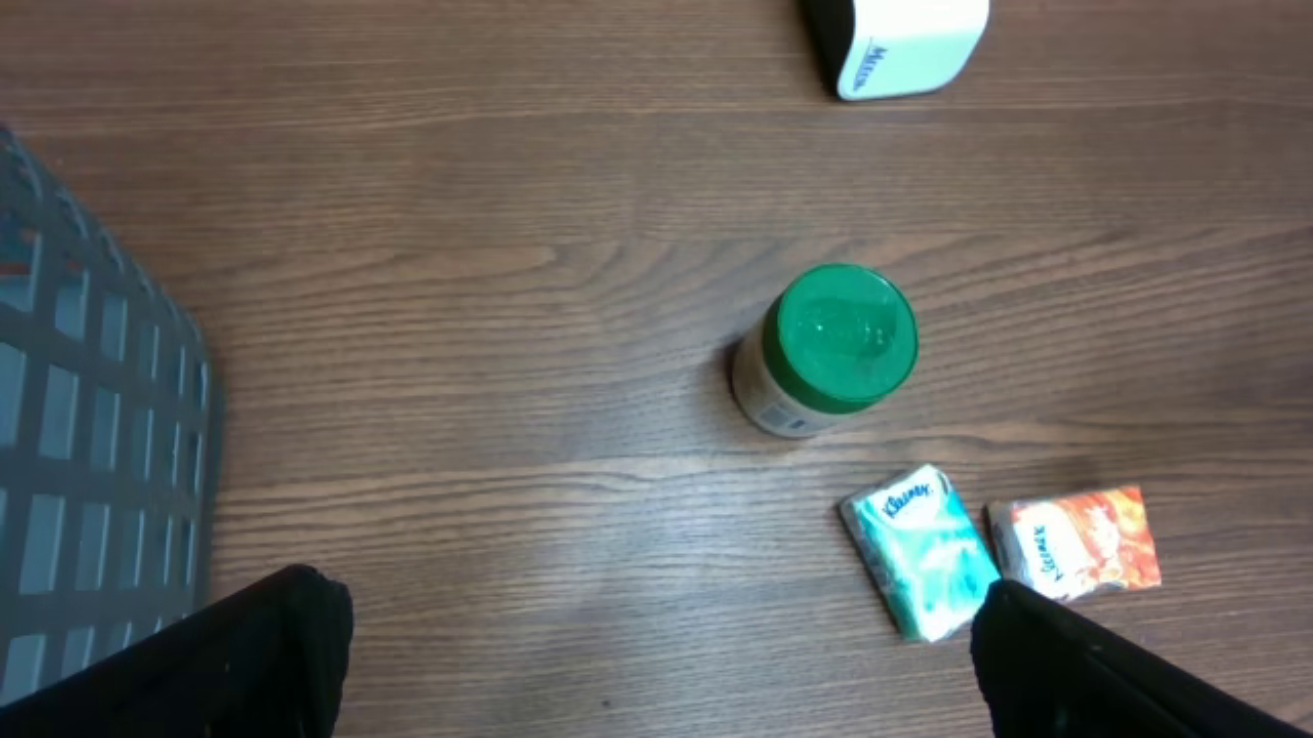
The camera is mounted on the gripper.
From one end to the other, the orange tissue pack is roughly 7.8 centimeters.
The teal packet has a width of 5.6 centimeters.
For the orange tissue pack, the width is 4.9 centimeters.
